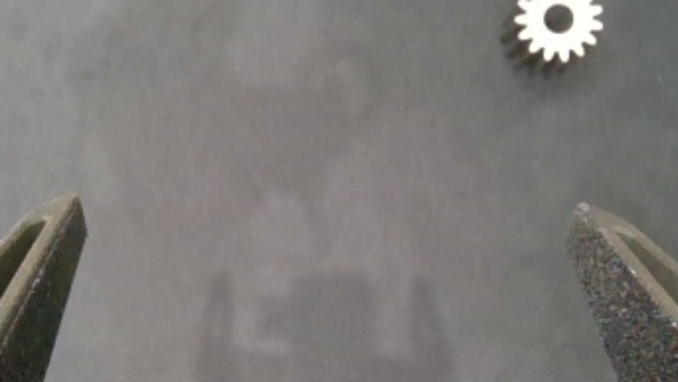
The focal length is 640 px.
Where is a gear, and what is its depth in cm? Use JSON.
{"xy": [556, 20], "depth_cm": 32.7}
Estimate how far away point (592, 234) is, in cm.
11.7
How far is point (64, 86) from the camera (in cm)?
35.3
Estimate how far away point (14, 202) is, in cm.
35.4
